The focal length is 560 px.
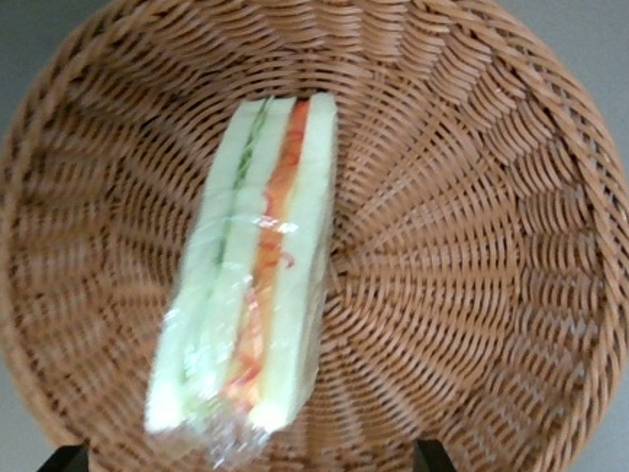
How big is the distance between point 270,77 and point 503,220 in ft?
0.439

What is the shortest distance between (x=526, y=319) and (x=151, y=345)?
199 mm

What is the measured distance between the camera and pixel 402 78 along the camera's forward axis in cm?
26.8

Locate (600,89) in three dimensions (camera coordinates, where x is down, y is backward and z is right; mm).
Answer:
(-72, -269, 140)

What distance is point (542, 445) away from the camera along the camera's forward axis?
25.4 cm

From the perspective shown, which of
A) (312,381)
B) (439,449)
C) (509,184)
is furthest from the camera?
(509,184)

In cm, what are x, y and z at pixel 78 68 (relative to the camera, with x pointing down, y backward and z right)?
(-7.0, -23.8, -9.9)

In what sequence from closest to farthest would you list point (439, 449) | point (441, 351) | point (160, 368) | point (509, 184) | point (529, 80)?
point (439, 449)
point (160, 368)
point (529, 80)
point (509, 184)
point (441, 351)

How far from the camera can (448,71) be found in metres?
0.250

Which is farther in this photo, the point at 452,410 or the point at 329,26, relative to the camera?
the point at 452,410

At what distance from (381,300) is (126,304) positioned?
0.138m

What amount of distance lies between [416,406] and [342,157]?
138 millimetres

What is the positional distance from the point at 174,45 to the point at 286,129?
65 mm

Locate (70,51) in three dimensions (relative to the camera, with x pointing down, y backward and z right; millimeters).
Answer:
(-77, -237, -102)

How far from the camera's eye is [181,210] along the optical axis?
29.3cm

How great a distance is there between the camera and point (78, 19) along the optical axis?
0.294 metres

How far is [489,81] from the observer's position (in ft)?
0.782

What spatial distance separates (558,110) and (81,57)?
0.196m

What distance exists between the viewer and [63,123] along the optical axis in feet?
0.839

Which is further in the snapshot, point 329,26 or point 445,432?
point 445,432

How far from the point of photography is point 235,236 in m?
0.212

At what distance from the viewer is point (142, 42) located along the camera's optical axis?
0.243 metres

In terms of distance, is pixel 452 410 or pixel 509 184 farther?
pixel 452 410
